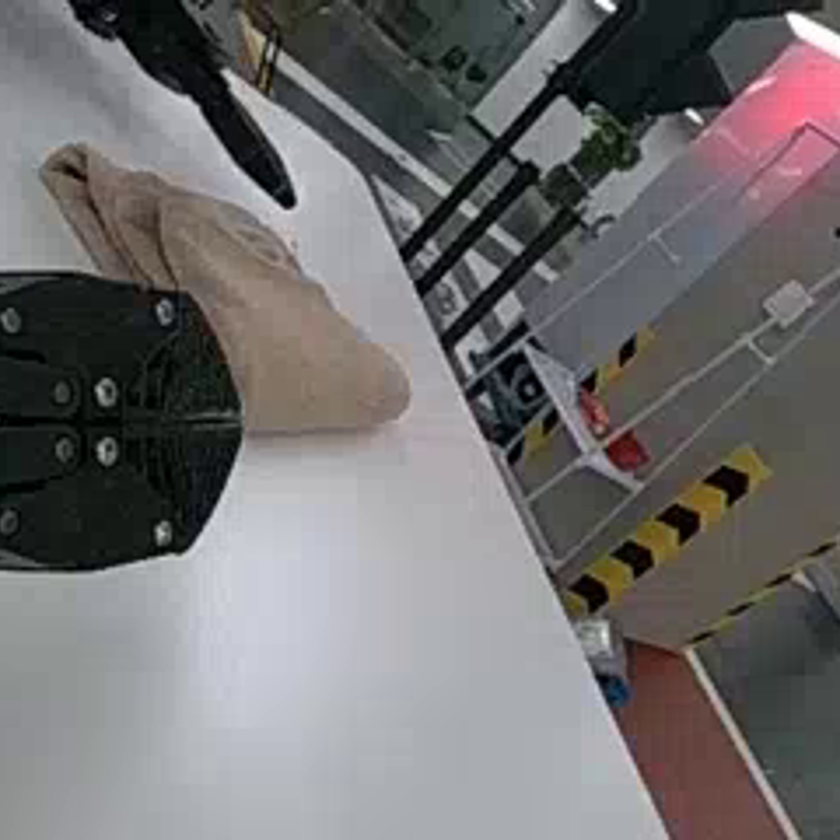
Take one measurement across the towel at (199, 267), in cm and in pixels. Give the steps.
Physical size ≈ 23.7 cm
Edge pixels: (81, 145), (356, 429)
Apparent size = √((356 − 81)² + (429 − 145)²) = 395 px
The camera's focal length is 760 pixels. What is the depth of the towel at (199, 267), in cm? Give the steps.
Depth = focal length × physical size / apparent size = 760 × 23.7 / 395 = 45.6 cm
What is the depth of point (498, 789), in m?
0.391
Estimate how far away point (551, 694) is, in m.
0.488
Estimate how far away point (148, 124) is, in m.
0.654
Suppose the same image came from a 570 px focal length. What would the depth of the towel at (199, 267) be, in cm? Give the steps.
Depth = focal length × physical size / apparent size = 570 × 23.7 / 395 = 34.2 cm
